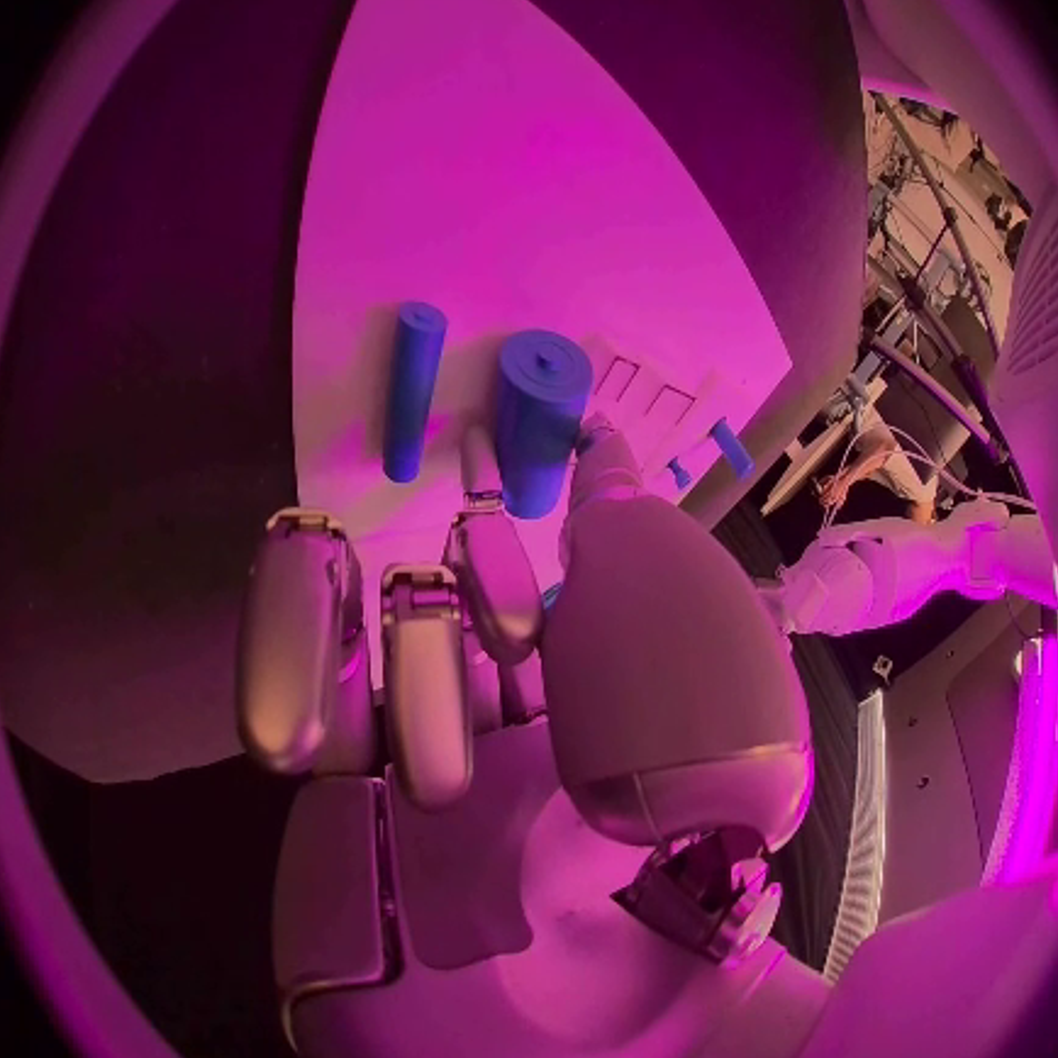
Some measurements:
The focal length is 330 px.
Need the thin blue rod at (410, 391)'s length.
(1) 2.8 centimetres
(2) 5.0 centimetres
(2)
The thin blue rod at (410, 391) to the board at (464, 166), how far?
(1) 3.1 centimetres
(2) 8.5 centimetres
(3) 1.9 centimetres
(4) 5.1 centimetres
(4)
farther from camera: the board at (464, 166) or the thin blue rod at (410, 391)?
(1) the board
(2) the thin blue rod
(2)
